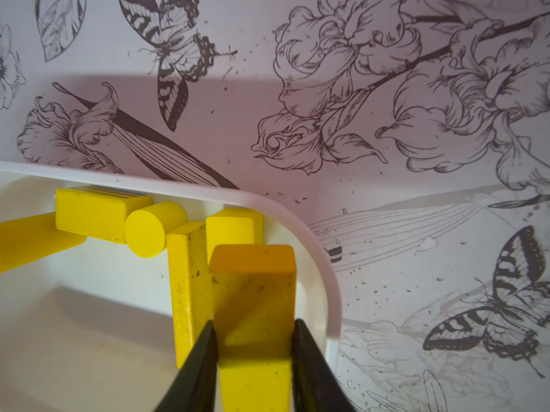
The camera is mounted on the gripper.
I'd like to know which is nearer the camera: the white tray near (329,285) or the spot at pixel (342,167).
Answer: the white tray near (329,285)
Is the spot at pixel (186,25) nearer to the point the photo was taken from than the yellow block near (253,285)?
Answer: no
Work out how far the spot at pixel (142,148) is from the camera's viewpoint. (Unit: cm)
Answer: 16.7 cm
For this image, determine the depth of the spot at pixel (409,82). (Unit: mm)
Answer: 141 mm
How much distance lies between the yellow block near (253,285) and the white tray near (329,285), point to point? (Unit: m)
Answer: 0.036 m
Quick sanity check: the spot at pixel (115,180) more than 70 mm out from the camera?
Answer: yes
